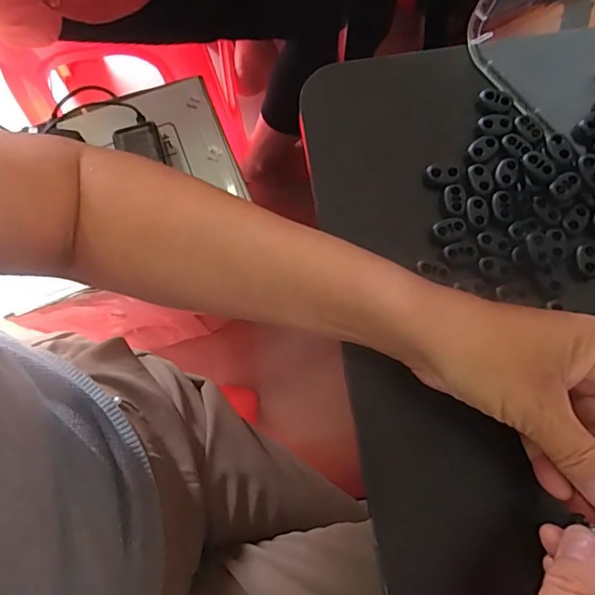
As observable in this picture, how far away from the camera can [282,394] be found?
3.744 feet

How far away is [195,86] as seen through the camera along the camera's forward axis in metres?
0.67

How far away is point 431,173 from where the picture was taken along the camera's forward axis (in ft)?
1.04

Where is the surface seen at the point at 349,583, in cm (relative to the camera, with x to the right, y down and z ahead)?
(4.0, 21.6, 38.3)

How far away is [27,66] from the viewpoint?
780 mm

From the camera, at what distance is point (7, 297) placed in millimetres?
592

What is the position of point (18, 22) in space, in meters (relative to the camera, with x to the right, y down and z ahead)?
(-0.336, -0.331, 0.609)

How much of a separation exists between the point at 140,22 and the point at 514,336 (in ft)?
2.00

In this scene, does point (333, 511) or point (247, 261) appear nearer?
point (247, 261)

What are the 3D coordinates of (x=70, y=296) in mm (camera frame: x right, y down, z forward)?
(-275, -1, 613)

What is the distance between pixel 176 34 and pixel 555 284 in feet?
1.91

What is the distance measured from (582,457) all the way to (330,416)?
36.45 inches

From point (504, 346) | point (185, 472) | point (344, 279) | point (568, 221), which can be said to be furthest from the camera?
point (185, 472)

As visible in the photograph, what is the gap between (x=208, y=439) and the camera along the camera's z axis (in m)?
0.45

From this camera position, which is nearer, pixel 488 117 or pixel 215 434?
pixel 488 117

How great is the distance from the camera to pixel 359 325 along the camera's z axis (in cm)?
25.4

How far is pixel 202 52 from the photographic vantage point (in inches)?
34.64

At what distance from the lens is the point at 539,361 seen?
22.5 cm

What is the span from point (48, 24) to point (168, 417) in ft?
1.65

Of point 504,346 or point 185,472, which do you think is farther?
point 185,472

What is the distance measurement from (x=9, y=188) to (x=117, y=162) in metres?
0.06

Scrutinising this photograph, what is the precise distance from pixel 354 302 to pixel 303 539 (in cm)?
27.4

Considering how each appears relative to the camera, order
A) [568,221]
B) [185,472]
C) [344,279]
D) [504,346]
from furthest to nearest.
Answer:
[185,472], [568,221], [344,279], [504,346]
